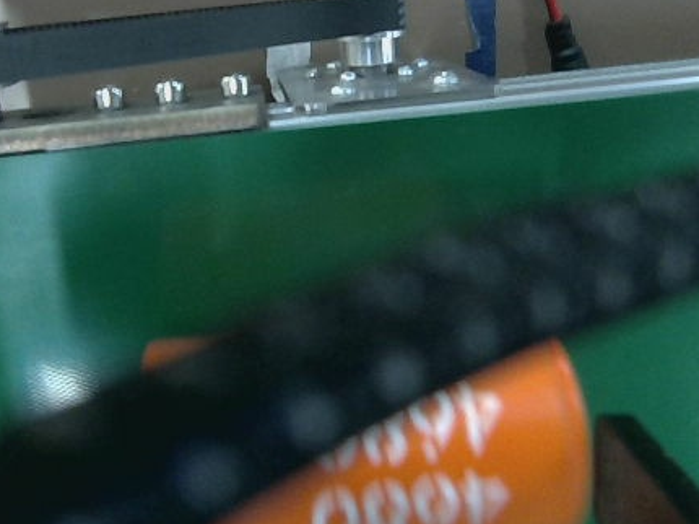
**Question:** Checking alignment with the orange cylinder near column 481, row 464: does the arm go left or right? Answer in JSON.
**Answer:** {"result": "right"}

